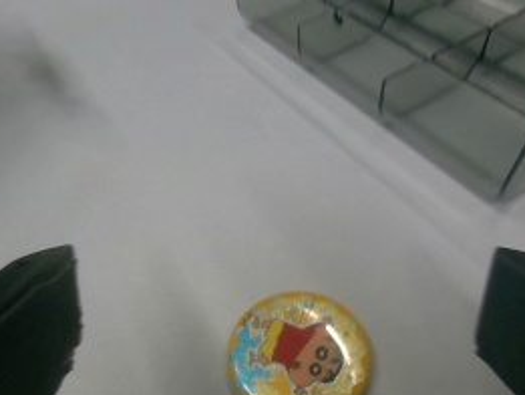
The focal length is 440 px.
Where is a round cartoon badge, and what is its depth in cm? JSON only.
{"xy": [300, 363], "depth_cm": 13.2}
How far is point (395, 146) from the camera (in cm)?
19.1
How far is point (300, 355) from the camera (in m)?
0.134
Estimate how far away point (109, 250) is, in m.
0.175
